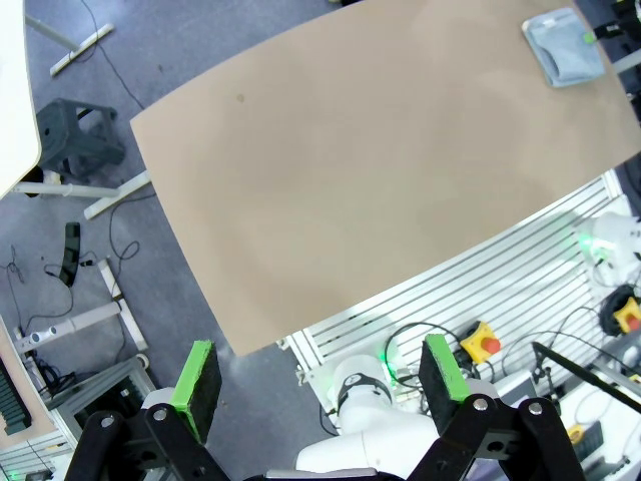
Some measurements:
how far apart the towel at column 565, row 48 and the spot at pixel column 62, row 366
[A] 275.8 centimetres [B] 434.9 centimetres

A

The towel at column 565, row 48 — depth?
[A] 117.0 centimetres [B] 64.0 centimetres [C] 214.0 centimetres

B

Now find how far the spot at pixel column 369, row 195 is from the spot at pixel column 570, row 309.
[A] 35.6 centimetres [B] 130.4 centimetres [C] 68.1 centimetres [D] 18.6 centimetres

C

